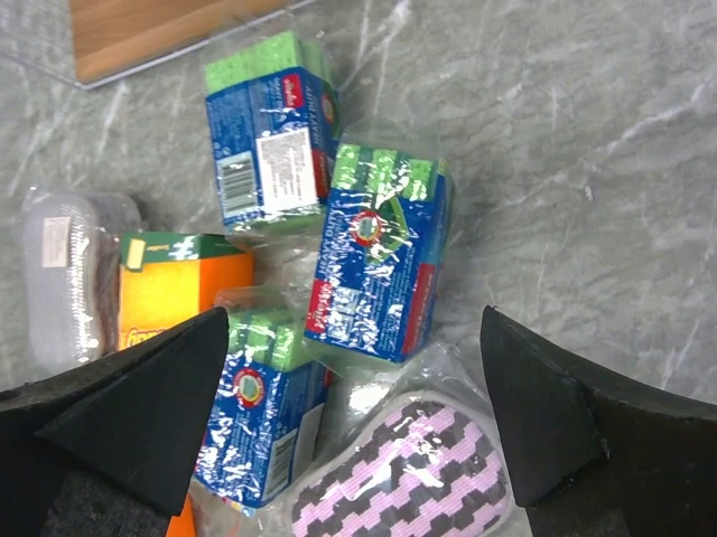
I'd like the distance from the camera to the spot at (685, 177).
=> Approx. 26cm.
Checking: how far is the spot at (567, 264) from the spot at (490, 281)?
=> Approx. 5cm.
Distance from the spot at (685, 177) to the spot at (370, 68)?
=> Approx. 22cm.
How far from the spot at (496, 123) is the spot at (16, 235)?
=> Approx. 48cm.
